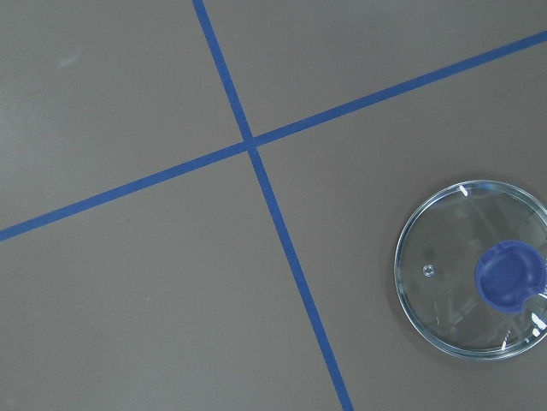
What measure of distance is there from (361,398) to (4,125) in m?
0.454

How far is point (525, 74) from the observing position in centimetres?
40.6

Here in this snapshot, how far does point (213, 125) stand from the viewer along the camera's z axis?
1.325ft

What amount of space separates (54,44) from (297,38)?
0.250 meters

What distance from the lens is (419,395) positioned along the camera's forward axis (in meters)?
0.396

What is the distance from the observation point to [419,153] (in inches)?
15.90

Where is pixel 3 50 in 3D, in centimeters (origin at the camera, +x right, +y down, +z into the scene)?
(-27.8, -16.2, 40.6)

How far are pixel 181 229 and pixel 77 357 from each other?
0.164m

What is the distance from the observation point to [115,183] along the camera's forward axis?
0.401m

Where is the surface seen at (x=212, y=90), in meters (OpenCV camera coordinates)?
(-0.062, -0.119, 0.405)

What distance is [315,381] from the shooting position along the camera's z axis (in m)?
0.396

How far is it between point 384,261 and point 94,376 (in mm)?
312

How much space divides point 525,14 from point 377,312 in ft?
1.126

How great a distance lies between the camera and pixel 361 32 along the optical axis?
1.337ft

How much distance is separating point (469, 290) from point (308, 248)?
16.8 cm

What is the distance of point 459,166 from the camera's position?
403 millimetres

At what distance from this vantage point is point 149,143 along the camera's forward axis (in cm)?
40.3

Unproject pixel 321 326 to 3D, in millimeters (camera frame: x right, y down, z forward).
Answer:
(48, 120, 398)
